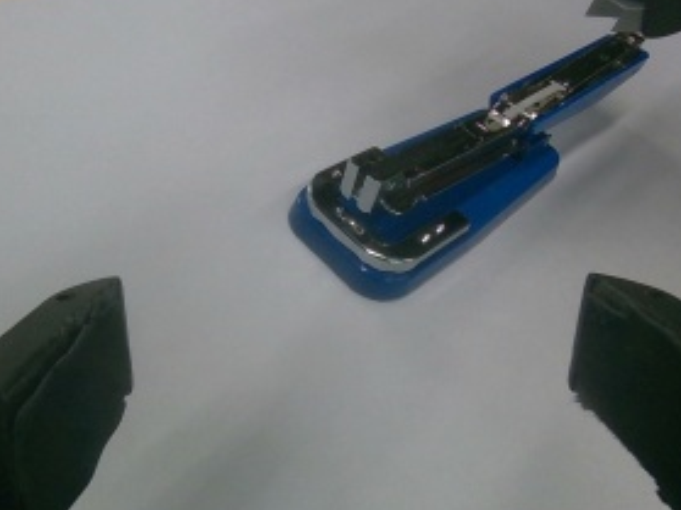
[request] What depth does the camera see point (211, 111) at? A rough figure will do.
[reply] I'd say 10 inches.
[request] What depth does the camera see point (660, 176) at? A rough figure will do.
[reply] I'd say 11 inches.
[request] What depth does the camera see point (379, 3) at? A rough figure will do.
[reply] I'd say 14 inches.
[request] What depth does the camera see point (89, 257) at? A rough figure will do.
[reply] I'd say 7 inches.
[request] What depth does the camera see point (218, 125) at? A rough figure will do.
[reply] I'd say 10 inches.
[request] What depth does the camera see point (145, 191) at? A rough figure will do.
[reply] I'd say 8 inches.
